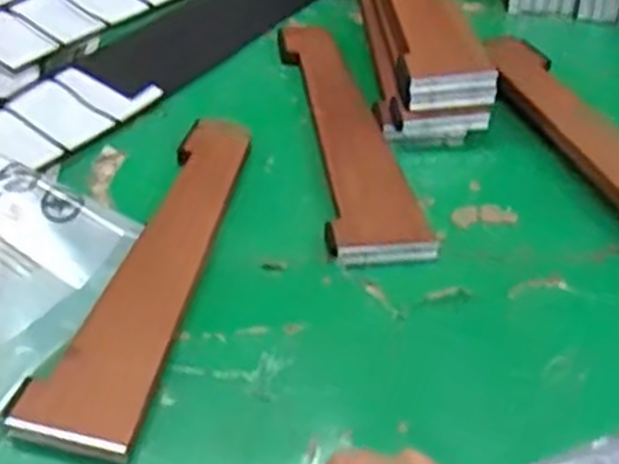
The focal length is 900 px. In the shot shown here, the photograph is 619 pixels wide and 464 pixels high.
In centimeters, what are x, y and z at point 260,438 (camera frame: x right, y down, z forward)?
(-3.0, 13.0, 56.6)

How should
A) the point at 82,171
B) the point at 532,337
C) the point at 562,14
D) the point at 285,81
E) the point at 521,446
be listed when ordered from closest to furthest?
1. the point at 521,446
2. the point at 532,337
3. the point at 82,171
4. the point at 285,81
5. the point at 562,14

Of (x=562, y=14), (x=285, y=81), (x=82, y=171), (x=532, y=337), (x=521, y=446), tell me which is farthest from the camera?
(x=562, y=14)

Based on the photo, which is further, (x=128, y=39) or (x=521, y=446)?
(x=128, y=39)

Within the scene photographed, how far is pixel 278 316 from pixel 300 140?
20.3 cm

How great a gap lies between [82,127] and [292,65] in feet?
0.69

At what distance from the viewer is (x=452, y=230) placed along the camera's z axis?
0.71 metres

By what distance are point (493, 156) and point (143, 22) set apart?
1.281 ft

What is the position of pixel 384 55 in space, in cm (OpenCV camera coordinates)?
(6.9, -16.4, 84.0)

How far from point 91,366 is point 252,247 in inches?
6.18

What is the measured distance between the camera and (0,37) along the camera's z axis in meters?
0.86

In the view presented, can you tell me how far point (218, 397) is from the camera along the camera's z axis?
1.933ft

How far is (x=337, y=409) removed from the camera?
58.3 centimetres

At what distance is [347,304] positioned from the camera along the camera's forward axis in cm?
64.7

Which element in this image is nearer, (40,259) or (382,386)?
(382,386)

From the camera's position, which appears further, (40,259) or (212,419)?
(40,259)

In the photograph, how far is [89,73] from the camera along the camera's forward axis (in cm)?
84.9

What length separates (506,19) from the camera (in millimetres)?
959

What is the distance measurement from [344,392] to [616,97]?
0.43 metres

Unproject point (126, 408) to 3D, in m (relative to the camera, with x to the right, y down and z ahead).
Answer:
(-0.114, 0.110, 0.564)

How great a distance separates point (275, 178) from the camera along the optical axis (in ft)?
2.44

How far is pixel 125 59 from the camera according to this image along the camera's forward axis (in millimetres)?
872

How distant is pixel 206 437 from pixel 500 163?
360 mm
